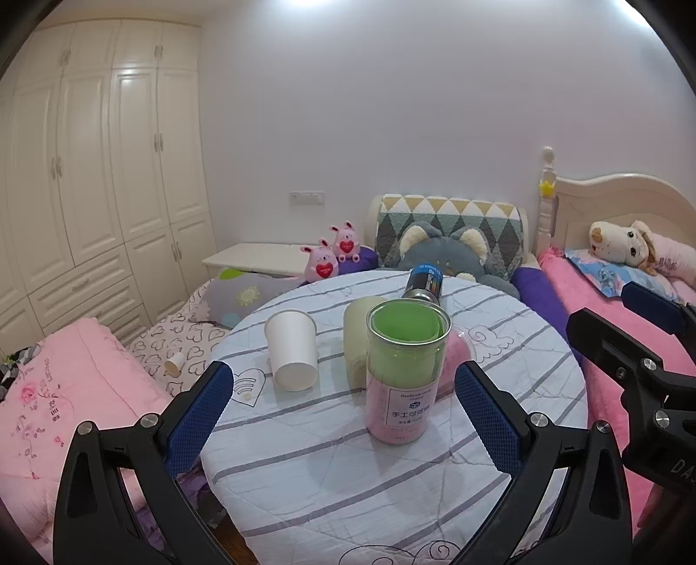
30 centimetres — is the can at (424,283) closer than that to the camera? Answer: no
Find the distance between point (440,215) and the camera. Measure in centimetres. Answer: approximately 111.0 centimetres
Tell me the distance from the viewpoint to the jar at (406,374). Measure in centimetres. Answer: approximately 19.2 centimetres
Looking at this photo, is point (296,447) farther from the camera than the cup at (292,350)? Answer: no
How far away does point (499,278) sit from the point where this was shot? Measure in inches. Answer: approximately 35.3 inches
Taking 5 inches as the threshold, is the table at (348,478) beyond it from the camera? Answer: yes
